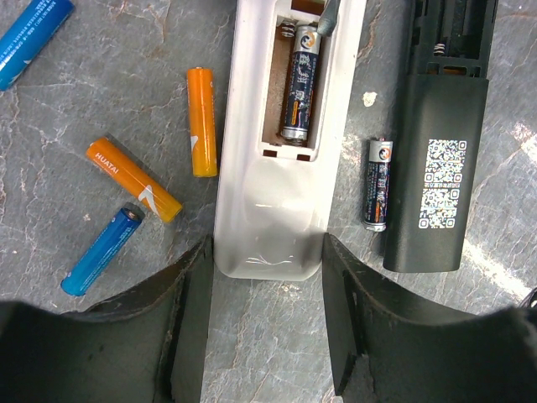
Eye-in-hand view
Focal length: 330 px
The dark battery seen at column 377, row 180: how far in front of the fingers, along the direction the hand points?
=> 0.02 metres
In the left-right direction, how far is the dark battery seen at column 377, row 180 from the fingers?
=> Right: 0.05 metres
